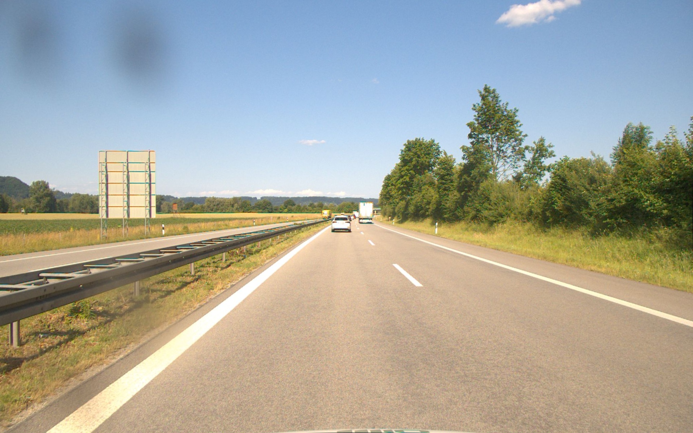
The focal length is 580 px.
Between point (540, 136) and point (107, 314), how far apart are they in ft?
154

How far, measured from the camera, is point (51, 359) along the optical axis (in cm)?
601

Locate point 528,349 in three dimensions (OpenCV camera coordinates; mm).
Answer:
(2068, 1531, 6838)

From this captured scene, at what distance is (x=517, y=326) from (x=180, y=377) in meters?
4.86

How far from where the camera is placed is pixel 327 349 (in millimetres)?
6699

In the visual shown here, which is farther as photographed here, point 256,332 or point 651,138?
point 651,138

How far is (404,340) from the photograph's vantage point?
285 inches

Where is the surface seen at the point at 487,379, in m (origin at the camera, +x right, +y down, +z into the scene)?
(1.29, 1.51, 5.55)

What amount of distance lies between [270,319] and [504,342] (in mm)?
3361

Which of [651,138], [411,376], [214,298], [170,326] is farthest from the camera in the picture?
[651,138]

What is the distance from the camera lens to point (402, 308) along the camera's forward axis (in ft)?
32.3

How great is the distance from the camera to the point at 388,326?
815 centimetres

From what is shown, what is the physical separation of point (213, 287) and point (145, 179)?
143 ft

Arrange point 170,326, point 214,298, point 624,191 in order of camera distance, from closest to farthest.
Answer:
point 170,326, point 214,298, point 624,191

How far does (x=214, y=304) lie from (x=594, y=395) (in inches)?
258

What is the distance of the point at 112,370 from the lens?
5695mm

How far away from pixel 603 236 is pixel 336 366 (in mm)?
23282

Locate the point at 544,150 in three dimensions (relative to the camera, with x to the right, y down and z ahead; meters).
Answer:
(16.58, -5.11, 50.26)

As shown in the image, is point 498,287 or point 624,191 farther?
point 624,191

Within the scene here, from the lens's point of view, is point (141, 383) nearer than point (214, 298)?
Yes

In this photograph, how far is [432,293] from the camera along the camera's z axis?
11.7m

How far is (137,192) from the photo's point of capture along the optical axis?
52.5 metres

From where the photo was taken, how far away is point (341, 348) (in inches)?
267
